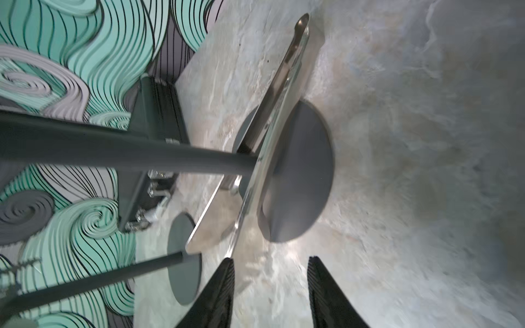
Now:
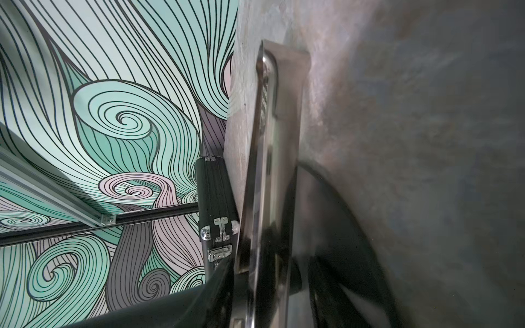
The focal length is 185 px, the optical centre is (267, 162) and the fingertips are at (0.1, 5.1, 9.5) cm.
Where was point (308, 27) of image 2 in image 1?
[329, 21]
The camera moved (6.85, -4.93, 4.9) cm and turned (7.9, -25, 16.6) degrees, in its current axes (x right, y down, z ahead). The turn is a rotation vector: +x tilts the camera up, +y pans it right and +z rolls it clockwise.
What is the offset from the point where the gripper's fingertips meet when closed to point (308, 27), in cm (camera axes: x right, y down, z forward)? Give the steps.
Same point in image 1: (329, 21)
Lens distortion: small, but non-square pixels can throw off triangulation
Depth by eye ≈ 10.2 cm
Right of the camera ≈ 2.3 cm
Down from the camera ≈ -6.9 cm
From the fingertips = (right, down, depth) - fingertips = (2.3, -6.9, 10.2) - (0.1, 5.1, 9.5) = (2.2, -12.0, 0.7) cm
Between the fingers? no
